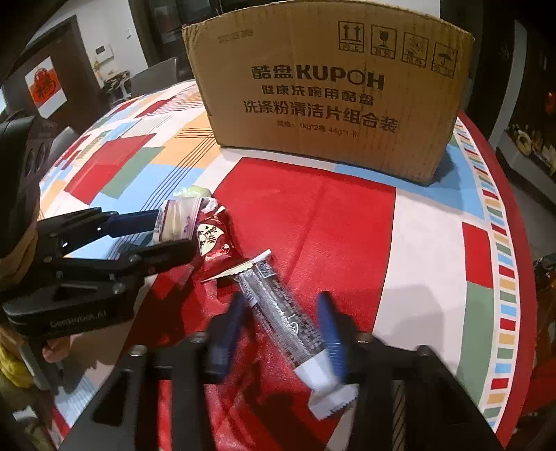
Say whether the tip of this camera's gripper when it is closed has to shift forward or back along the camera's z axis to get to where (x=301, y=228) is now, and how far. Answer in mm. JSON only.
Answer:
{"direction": "forward", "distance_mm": 29}

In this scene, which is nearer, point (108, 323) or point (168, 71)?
point (108, 323)

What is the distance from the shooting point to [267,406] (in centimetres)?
9.5

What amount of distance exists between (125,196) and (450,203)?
363 millimetres

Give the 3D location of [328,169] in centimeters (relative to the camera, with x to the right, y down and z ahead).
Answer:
(4.4, -6.5, 19.0)

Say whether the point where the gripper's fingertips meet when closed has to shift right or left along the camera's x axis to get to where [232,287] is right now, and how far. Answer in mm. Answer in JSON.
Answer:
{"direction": "left", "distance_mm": 34}

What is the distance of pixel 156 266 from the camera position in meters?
0.112

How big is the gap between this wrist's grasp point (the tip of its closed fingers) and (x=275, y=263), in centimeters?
2.6

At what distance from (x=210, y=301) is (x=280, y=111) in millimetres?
163

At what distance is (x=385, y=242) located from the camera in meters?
0.144

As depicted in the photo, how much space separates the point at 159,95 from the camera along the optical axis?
50.5 centimetres

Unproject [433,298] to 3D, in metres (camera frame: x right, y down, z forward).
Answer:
(0.104, 0.041, 0.116)

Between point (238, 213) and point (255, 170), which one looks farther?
point (255, 170)

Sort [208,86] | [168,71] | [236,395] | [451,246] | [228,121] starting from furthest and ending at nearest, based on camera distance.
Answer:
[168,71] → [228,121] → [208,86] → [451,246] → [236,395]

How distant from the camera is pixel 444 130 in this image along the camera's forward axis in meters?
0.112

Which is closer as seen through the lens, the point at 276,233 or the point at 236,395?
the point at 236,395

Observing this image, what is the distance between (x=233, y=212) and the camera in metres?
0.174

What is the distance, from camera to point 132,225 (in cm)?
15.0

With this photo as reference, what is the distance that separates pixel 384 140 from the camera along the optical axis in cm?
14.9

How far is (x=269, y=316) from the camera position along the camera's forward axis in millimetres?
112

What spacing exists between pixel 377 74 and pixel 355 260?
134 mm

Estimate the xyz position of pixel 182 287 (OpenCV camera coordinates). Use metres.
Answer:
(-0.072, 0.036, 0.142)

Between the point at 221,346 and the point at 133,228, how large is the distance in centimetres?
13.8

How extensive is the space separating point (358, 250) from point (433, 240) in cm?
6.7

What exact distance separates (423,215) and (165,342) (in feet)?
0.733

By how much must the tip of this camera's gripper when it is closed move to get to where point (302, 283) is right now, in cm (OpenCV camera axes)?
(1.3, -0.8, 0.7)

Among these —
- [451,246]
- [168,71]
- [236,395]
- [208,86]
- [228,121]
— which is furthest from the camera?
[168,71]
